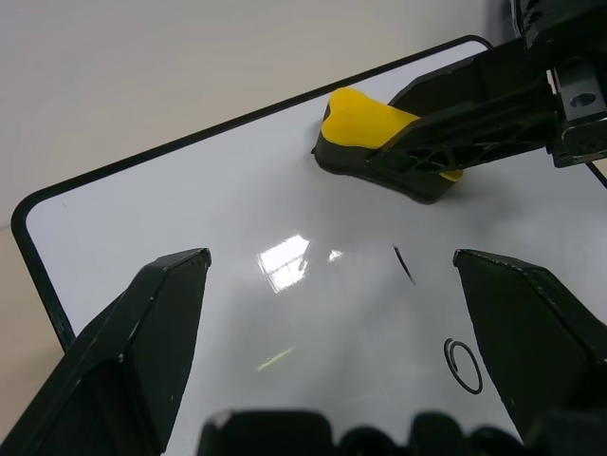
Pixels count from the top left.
<question>Tell me the distance from the viewpoint to the spot at pixel (277,221).
1: 58.1 cm
2: 9.1 cm
3: 16.8 cm
4: 31.3 cm</question>
<answer>3</answer>
<question>Camera distance of the spot at pixel (136,402)?
1: 13.9 cm
2: 9.4 cm
3: 6.3 cm
4: 4.3 cm</question>
<answer>3</answer>
<question>the spot at pixel (348,260) further from lens than the spot at pixel (266,122)
1: No
2: Yes</question>
<answer>1</answer>
<question>does the spot at pixel (185,358) sit closer to the lens than the spot at pixel (276,306) does
1: No
2: Yes</question>
<answer>2</answer>
<question>For this image, determine the depth of the spot at pixel (362,265).
1: 5.1 cm
2: 16.7 cm
3: 2.8 cm
4: 9.2 cm</question>
<answer>2</answer>
<question>Estimate the distance that separates the spot at pixel (348,260) and the spot at pixel (276,306).
1: 2.5 cm
2: 3.9 cm
3: 1.6 cm</question>
<answer>2</answer>
<question>Measure the spot at pixel (266,122) to the spot at pixel (362,265), straight line.
1: 21.1 cm
2: 8.9 cm
3: 13.7 cm</question>
<answer>2</answer>
